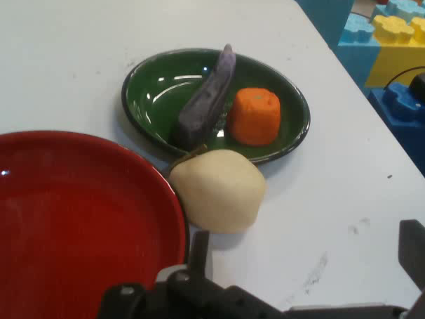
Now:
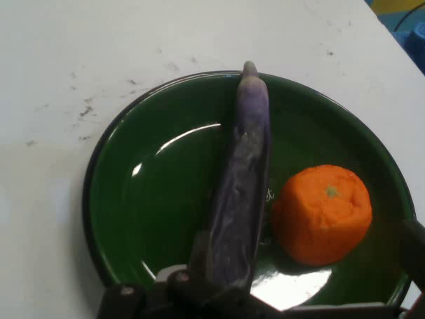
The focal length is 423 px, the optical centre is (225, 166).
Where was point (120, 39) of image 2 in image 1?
[156, 37]
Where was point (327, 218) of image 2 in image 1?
[251, 106]
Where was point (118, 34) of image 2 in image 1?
[155, 34]
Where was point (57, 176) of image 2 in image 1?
[109, 88]
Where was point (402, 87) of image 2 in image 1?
[332, 80]
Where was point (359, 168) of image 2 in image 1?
[286, 106]
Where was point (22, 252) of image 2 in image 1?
[86, 114]
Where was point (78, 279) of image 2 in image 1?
[113, 129]
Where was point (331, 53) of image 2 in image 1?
[289, 59]
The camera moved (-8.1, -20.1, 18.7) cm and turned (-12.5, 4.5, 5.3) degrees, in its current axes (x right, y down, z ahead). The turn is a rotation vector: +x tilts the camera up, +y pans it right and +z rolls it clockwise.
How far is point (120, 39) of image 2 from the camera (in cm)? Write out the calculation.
Match in image 1: (156, 37)
Lens distortion: small
With the camera's turn undone = (156, 37) rotated by (12.5, -4.5, -5.3) degrees = (95, -67)
Parallax in y = -67 - 39 = -106 px
Pixels from centre = -67 - 166 = -233 px
Depth = (focal length × move down - pixels from centre × move ahead) / parallax = (423 × (-20.1) - (-233) × 18.7) / (-106) = (-8502.3 - (-4357.1)) / (-106) = -4145.2 / (-106) = 39.1 cm
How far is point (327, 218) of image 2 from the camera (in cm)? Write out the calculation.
Match in image 1: (251, 106)
Lens distortion: small
With the camera's turn undone = (251, 106) rotated by (12.5, -4.5, -5.3) degrees = (208, 7)
Parallax in y = 7 - 218 = -211 px
Pixels from centre = 7 - 166 = -159 px
Depth = (focal length × move down - pixels from centre × move ahead) / parallax = (423 × (-20.1) - (-159) × 18.7) / (-211) = (-8502.3 - (-2973.3)) / (-211) = -5529 / (-211) = 26.2 cm
